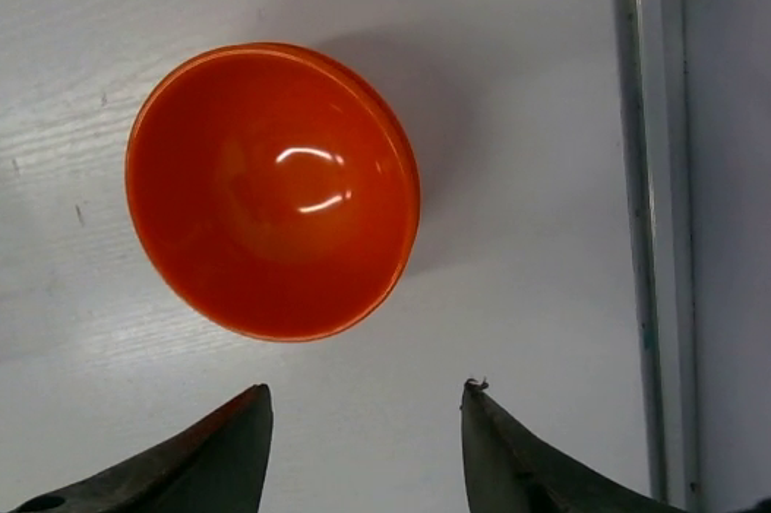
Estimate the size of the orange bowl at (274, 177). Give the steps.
True span ≈ 11.1 cm
Opposite edges: (272, 44), (272, 339)
Span in the image = 339 - 44 = 295 px
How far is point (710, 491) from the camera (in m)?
0.332
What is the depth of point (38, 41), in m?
0.257
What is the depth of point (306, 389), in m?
0.327
